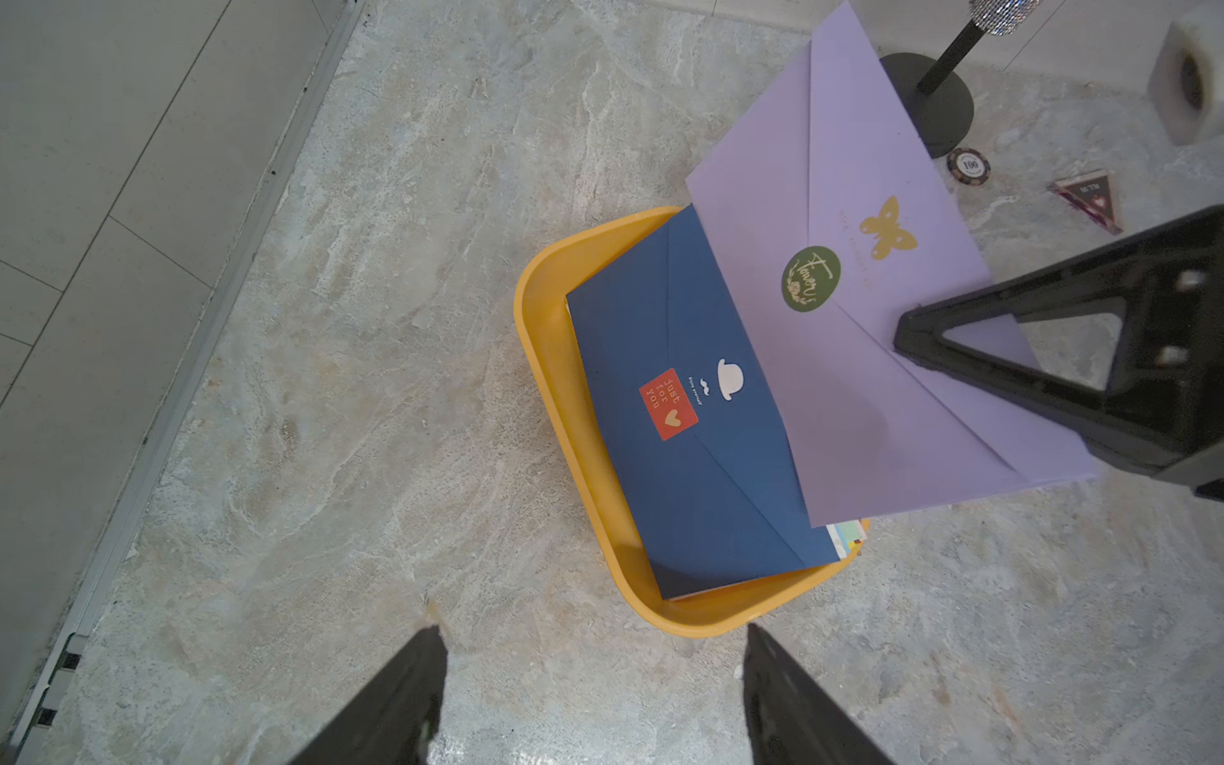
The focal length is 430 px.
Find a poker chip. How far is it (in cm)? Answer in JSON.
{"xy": [966, 163], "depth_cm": 40.7}
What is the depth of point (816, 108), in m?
0.205
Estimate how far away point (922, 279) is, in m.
0.184
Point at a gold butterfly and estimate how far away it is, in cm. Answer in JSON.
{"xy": [890, 234], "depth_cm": 19.1}
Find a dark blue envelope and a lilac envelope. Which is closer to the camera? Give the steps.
Dark blue envelope: at (711, 484), depth ~ 26.4 cm
Lilac envelope: at (818, 173), depth ~ 20.8 cm
Comparison: 20.8 < 26.4
Closer to the camera: lilac envelope
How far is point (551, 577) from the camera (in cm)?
28.8
